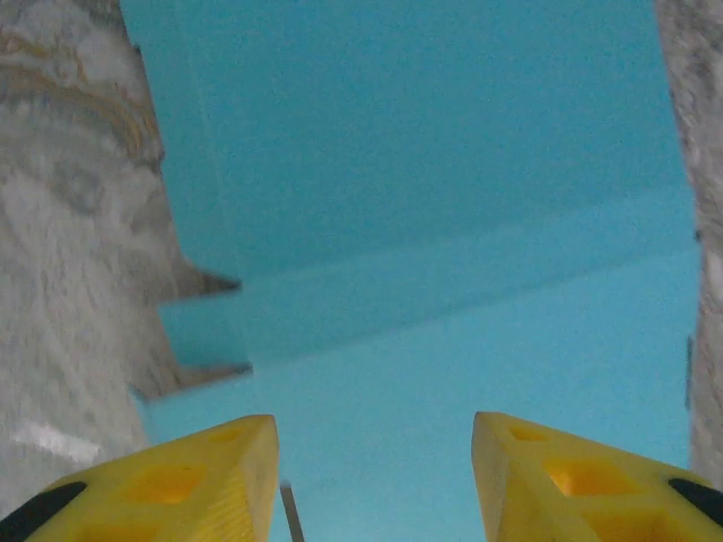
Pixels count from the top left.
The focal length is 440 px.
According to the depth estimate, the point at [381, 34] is 0.160 m from the camera.
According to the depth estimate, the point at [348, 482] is 0.162 m from the camera.
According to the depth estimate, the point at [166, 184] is 0.156 m from the camera.
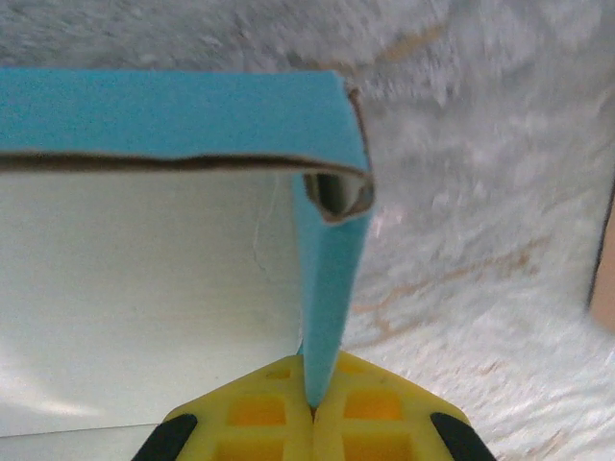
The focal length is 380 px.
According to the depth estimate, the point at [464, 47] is 0.093 m from the camera.
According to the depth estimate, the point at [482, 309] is 0.132 m from the camera.
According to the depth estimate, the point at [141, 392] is 0.126 m from the camera.
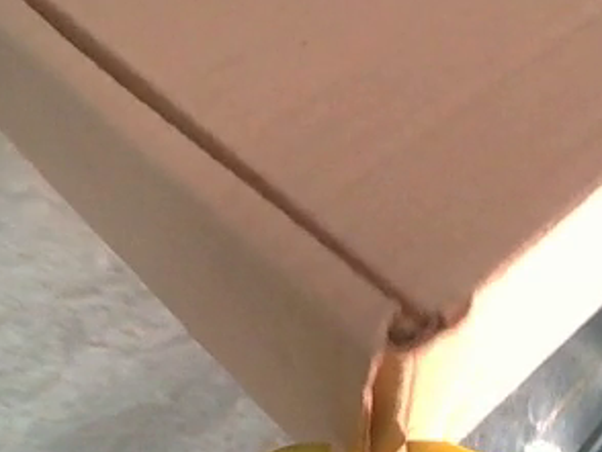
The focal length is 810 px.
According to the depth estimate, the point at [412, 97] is 0.096 m from the camera.
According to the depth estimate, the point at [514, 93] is 0.096 m from the camera.
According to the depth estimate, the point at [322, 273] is 0.082 m from the camera.
